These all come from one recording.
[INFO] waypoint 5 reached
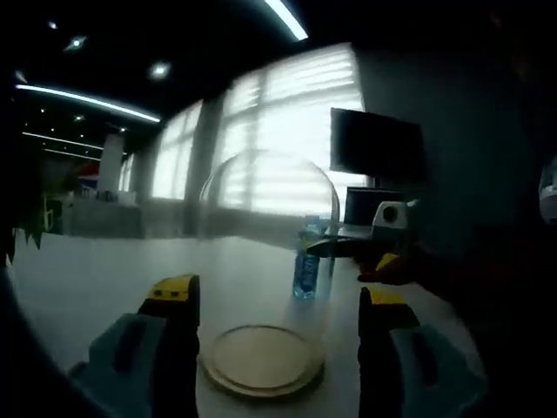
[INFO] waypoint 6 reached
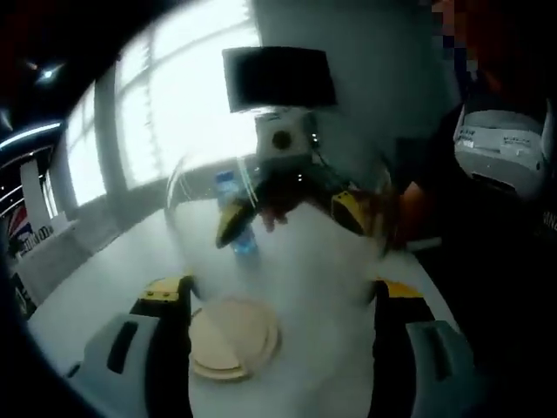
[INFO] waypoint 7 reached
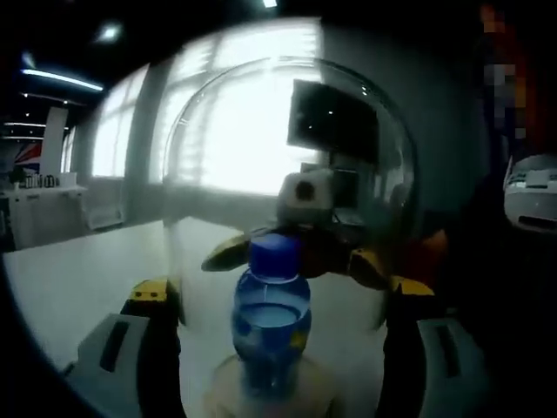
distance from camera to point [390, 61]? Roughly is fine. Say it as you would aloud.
Forty inches.

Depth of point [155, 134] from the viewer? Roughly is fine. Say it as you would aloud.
Sixty-four inches.

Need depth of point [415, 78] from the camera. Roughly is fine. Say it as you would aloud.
Thirty-seven inches.

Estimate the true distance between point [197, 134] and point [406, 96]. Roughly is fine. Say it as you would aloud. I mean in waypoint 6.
Sixty-four inches.

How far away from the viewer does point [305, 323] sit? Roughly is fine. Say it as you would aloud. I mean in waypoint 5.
Twelve inches.

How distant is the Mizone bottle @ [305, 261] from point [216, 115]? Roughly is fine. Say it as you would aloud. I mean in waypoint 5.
Ninety-eight inches.

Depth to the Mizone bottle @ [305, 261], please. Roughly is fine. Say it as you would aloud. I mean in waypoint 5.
Seventeen inches.

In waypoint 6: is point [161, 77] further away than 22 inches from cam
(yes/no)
Yes.

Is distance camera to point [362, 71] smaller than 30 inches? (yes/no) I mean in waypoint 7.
No.

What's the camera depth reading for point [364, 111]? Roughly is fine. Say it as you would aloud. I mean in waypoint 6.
Forty-one inches.

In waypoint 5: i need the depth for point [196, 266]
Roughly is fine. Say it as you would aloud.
Twenty-two inches.

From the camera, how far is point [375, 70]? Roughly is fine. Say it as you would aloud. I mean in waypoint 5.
Forty-seven inches.

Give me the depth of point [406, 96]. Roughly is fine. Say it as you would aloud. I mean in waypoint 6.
Thirty-seven inches.

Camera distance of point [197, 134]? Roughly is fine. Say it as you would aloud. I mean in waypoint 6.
Fifty-one inches.

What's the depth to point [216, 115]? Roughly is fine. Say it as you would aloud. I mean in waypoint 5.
Eighty-nine inches.

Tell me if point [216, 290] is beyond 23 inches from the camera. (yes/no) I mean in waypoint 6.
No.

